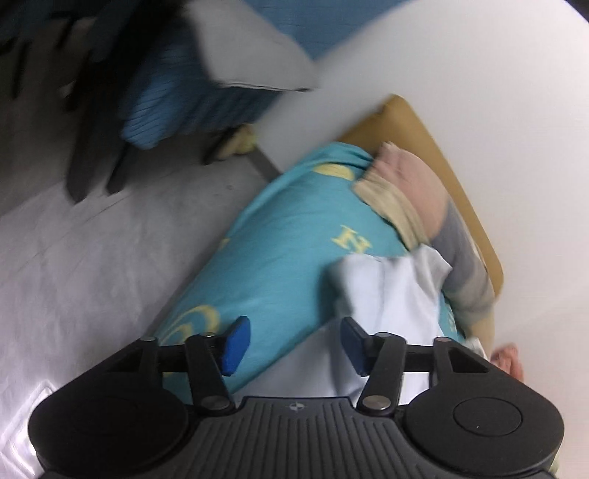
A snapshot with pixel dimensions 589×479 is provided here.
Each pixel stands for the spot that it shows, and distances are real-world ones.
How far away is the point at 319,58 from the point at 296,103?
28.5cm

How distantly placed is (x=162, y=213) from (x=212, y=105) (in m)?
0.30

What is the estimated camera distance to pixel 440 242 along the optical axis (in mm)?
415

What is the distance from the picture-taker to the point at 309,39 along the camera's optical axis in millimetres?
505

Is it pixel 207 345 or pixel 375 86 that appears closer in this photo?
pixel 207 345

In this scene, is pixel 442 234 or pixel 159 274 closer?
pixel 442 234

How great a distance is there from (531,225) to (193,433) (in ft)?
3.86

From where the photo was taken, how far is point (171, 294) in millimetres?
531

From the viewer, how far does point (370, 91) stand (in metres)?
0.73

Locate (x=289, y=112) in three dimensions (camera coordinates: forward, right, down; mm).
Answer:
(822, -35, -450)

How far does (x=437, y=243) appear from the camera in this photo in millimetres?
414

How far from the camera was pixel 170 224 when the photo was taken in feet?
1.98

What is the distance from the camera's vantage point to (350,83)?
0.73 metres

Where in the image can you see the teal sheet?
(279, 251)

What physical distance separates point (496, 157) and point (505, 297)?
62.3 centimetres

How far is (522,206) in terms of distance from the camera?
0.75 meters

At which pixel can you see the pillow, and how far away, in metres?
(423, 192), 0.408 metres

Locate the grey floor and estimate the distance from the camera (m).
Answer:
[92,258], 0.410 m

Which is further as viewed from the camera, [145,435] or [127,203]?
[127,203]

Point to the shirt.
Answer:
[390, 294]

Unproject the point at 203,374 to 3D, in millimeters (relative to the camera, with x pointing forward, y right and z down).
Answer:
(70, -28, 36)
